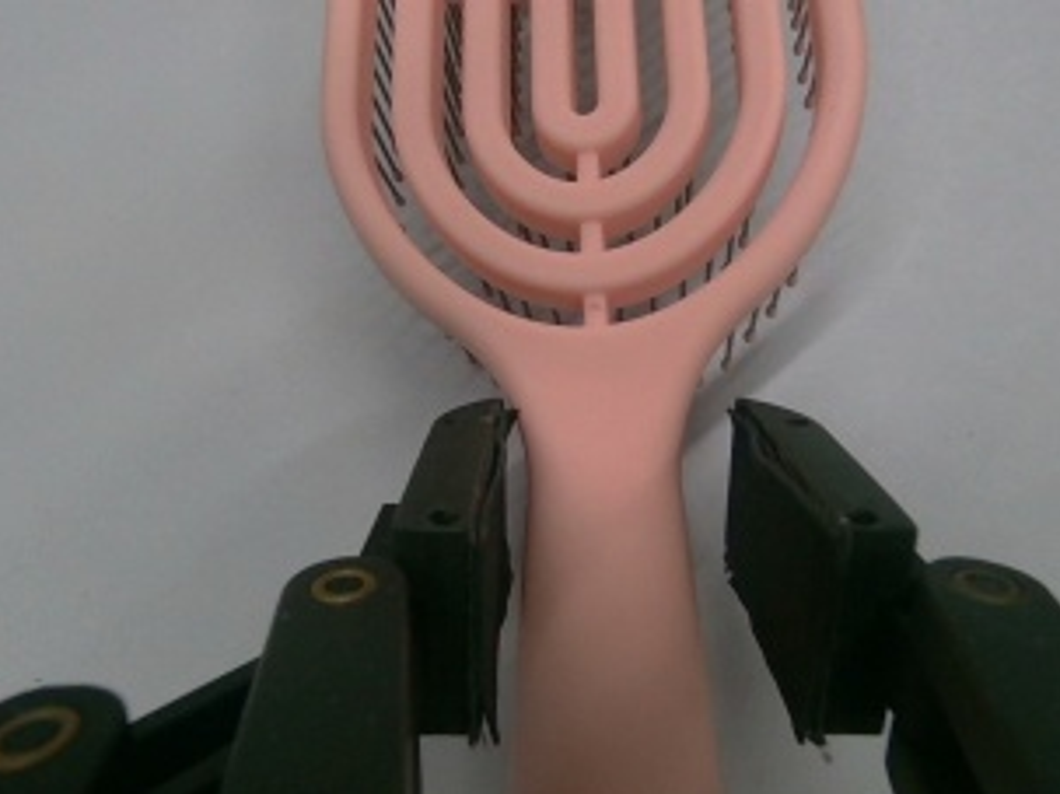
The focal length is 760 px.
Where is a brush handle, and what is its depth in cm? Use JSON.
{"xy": [617, 743], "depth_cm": 7.5}
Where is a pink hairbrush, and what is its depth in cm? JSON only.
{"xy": [543, 218], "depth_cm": 8.7}
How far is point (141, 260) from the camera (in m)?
0.134
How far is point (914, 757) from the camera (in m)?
0.064
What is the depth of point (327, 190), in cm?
13.7
